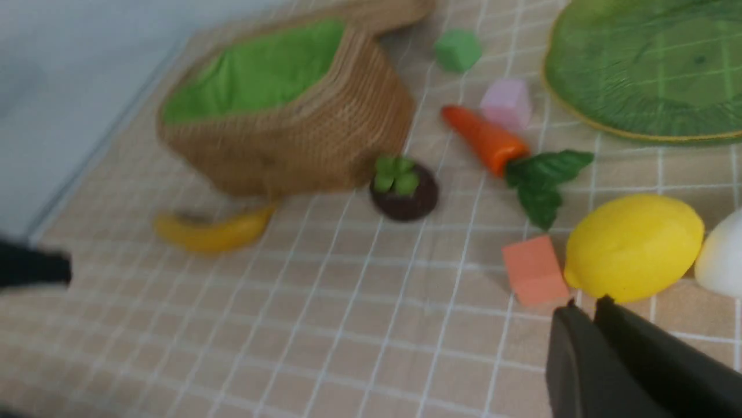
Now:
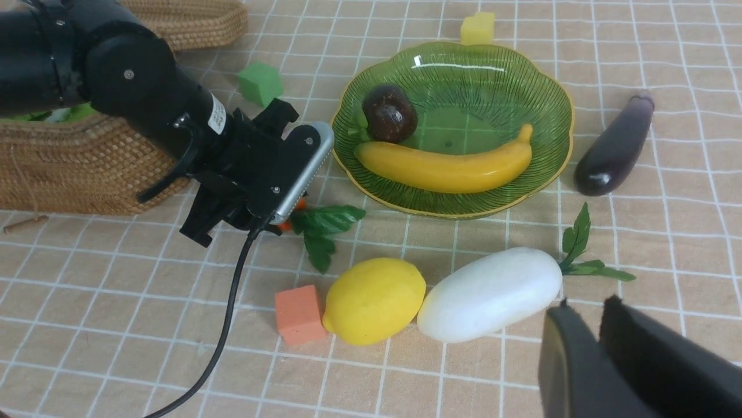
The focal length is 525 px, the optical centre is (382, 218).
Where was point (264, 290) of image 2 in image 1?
[489, 248]
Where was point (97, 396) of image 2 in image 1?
[332, 356]
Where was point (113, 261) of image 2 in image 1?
[338, 231]
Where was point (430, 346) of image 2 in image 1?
[717, 306]
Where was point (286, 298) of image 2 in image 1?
[516, 250]
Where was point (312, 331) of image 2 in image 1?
[550, 289]
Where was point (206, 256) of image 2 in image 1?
[424, 220]
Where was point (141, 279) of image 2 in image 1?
[364, 245]
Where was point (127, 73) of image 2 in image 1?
moved
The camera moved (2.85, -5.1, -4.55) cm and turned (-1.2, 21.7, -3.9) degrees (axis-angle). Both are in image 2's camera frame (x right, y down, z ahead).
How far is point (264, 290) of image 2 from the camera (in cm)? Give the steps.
In image 1: (489, 248)
Lens distortion: small
With the camera's turn undone = (489, 248) rotated by (1.2, -21.7, 3.9) degrees = (286, 237)
Disparity in y = 237 - 290 = -53 px
Pixels from centre = 237 - 218 = 19 px
Depth = (focal length × move down - pixels from centre × move ahead) / disparity = (525 × (-5.1) - 19 × (-4.55)) / (-53) = (-2677.5 - (-86.45)) / (-53) = -2591.05 / (-53) = 48.9 cm
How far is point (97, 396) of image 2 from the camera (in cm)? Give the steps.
In image 1: (332, 356)
Lens distortion: small
With the camera's turn undone = (332, 356) rotated by (1.2, -21.7, 3.9) degrees = (103, 349)
Disparity in y = 349 - 396 = -47 px
Pixels from centre = 349 - 218 = 131 px
Depth = (focal length × move down - pixels from centre × move ahead) / disparity = (525 × (-5.1) - 131 × (-4.55)) / (-47) = (-2677.5 - (-596.05)) / (-47) = -2081.45 / (-47) = 44.3 cm
